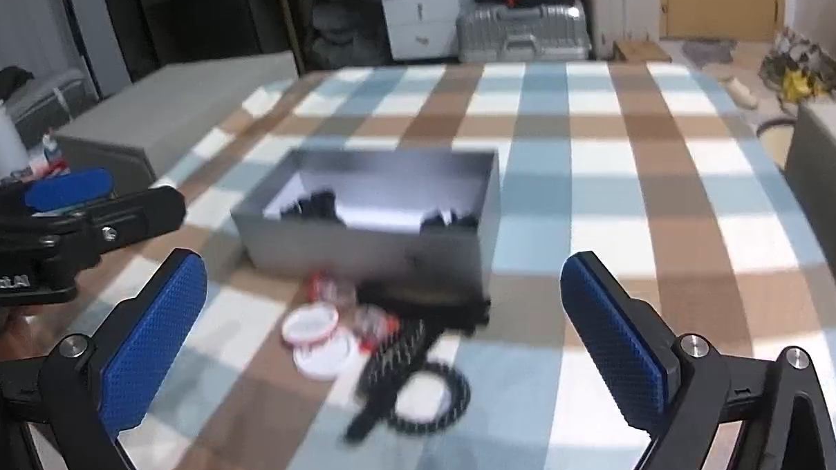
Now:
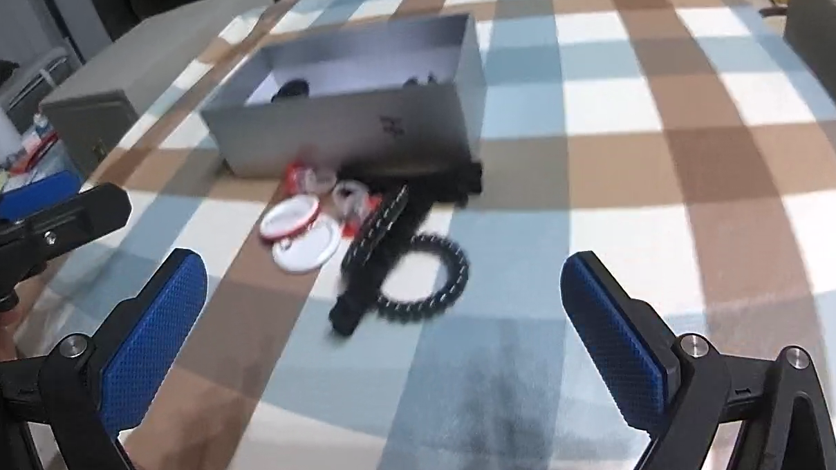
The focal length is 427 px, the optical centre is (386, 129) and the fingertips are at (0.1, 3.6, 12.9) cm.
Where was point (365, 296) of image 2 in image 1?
[377, 408]
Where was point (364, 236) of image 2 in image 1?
[380, 356]
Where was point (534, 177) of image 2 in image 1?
[535, 314]
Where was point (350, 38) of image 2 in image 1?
[378, 156]
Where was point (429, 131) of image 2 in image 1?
[446, 267]
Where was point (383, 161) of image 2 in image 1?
[401, 285]
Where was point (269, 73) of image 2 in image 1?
[295, 173]
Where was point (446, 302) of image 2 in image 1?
[448, 422]
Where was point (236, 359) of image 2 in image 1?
[254, 447]
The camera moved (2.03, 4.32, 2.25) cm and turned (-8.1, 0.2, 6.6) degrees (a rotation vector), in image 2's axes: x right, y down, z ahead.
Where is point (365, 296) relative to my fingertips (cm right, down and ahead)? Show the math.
Match in image 1: (377, 408)
Lens distortion: too large to triangulate
Depth by eye ≈ 17.8 cm
Right of the camera ≈ -0.9 cm
Down from the camera ≈ 7.3 cm
From the fingertips = (right, down, depth) - fingertips = (-0.9, 7.3, 17.8) - (0.1, 3.6, 12.9) = (-1.0, 3.7, 4.9) cm
Between the fingers? no
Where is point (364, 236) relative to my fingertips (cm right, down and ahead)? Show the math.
Match in image 1: (380, 356)
Lens distortion: too large to triangulate
Depth by eye ≈ 18.4 cm
Right of the camera = (x - centre x) × depth / focal length = (364 - 386) × 18.4 / 427 = -0.9 cm
Down from the camera = (y - centre y) × depth / focal length = (236 - 129) × 18.4 / 427 = 4.6 cm
From the fingertips = (right, down, depth) - fingertips = (-0.9, 4.6, 18.4) - (0.1, 3.6, 12.9) = (-1.0, 1.0, 5.5) cm
Between the fingers? no
